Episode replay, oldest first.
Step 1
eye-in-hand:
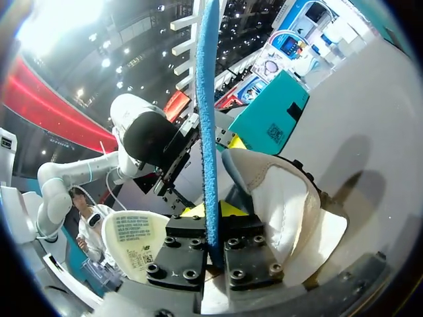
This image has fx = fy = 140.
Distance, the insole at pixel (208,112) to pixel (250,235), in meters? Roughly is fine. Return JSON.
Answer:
{"result_m": 0.07}
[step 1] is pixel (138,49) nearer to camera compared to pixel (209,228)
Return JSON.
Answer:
{"result": false}
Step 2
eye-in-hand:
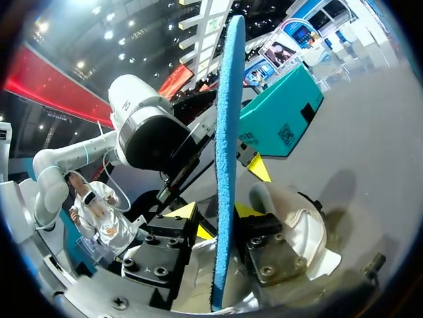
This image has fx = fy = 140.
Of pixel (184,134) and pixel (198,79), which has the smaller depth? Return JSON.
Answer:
{"result": "pixel (184,134)"}
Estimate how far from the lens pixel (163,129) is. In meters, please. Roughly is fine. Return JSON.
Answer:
{"result_m": 0.14}
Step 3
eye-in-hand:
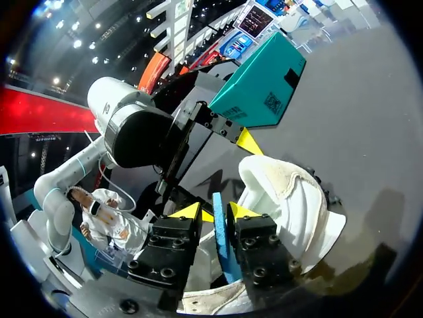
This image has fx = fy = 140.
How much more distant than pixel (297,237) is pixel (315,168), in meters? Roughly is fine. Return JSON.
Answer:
{"result_m": 0.09}
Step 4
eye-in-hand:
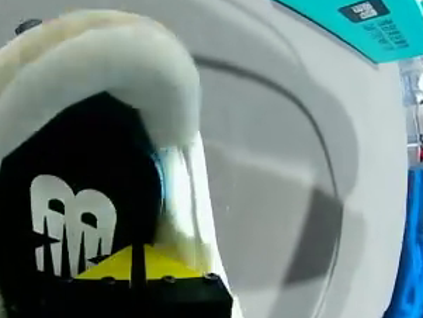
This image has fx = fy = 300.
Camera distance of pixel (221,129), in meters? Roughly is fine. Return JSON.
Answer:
{"result_m": 0.22}
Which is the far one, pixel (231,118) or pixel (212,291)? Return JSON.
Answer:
{"result": "pixel (231,118)"}
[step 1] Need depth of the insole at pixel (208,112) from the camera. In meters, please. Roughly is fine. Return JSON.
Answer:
{"result_m": 0.07}
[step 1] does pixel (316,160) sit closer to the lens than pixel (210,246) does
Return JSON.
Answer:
{"result": false}
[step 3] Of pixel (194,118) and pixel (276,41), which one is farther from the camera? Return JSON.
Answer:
{"result": "pixel (276,41)"}
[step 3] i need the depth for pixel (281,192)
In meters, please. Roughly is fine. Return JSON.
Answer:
{"result_m": 0.08}
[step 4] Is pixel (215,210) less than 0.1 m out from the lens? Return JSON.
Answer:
{"result": false}
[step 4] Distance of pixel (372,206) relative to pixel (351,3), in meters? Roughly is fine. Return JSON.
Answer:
{"result_m": 0.32}
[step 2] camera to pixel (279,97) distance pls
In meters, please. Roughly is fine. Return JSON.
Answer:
{"result_m": 0.30}
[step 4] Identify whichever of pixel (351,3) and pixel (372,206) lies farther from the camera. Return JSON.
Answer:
{"result": "pixel (372,206)"}
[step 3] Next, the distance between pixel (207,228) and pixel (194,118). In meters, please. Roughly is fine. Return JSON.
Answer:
{"result_m": 0.27}
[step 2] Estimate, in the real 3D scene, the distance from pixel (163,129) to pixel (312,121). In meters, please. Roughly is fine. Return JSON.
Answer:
{"result_m": 0.39}
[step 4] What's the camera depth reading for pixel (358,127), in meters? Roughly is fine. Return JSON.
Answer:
{"result_m": 0.40}
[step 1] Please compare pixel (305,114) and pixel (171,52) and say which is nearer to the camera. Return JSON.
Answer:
{"result": "pixel (305,114)"}
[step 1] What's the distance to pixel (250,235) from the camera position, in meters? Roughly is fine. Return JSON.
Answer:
{"result_m": 0.07}
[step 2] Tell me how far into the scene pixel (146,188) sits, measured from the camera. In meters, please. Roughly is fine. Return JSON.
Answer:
{"result_m": 2.35}
